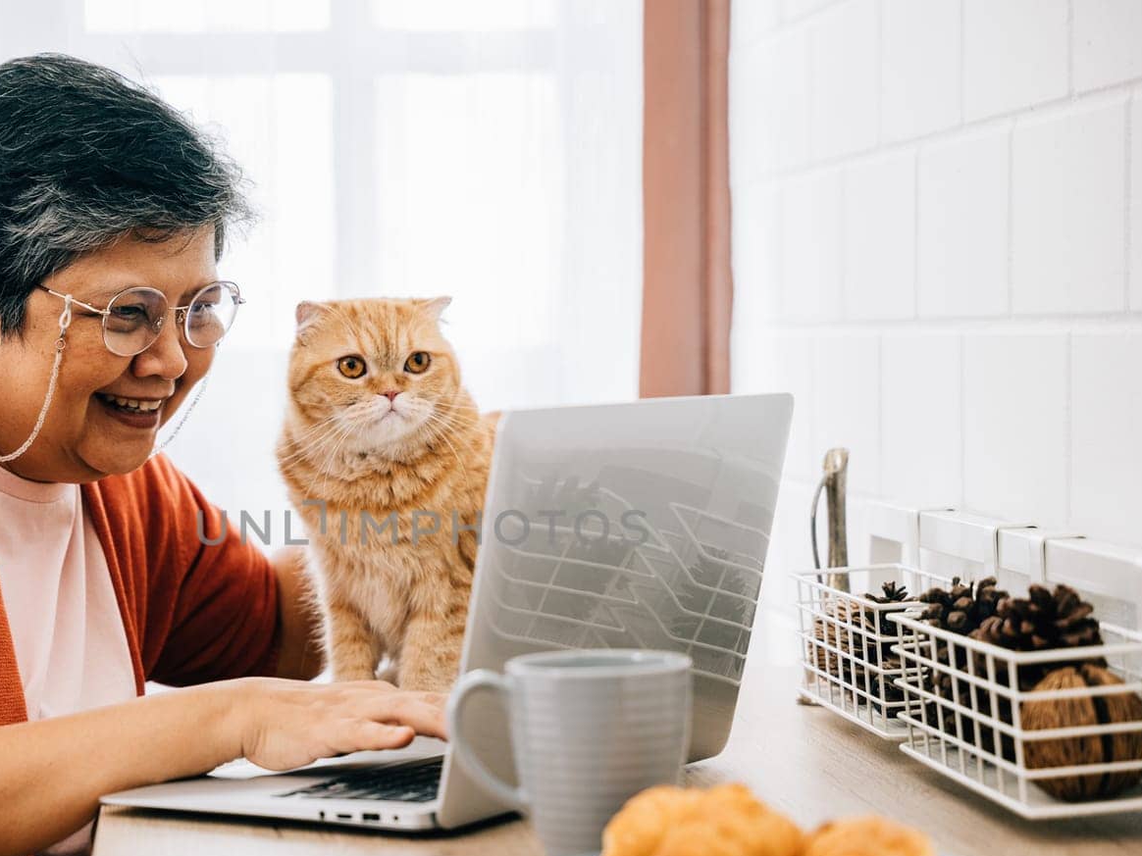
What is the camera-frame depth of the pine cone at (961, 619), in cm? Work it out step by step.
Opposite edges: (942, 587), (950, 731)
Real size across the view ~ 10.5 cm
Apparent size = sqrt((950 - 942)**2 + (731 - 587)**2) = 144 px
Focal length ~ 1380 px
Distance from the camera = focal length * real size / apparent size = 1380 * 10.5 / 144 = 100.6 cm
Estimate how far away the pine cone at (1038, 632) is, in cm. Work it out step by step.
Opposite edges: (979, 640), (1092, 606)
Real size across the view ~ 7.8 cm
Apparent size = sqrt((1092 - 979)**2 + (640 - 606)**2) = 118 px
Distance from the camera = focal length * real size / apparent size = 1380 * 7.8 / 118 = 91.2 cm
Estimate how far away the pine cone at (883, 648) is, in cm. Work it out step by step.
Opposite edges: (889, 581), (879, 712)
Real size across the view ~ 10.7 cm
Apparent size = sqrt((889 - 879)**2 + (712 - 581)**2) = 131 px
Distance from the camera = focal length * real size / apparent size = 1380 * 10.7 / 131 = 112.7 cm
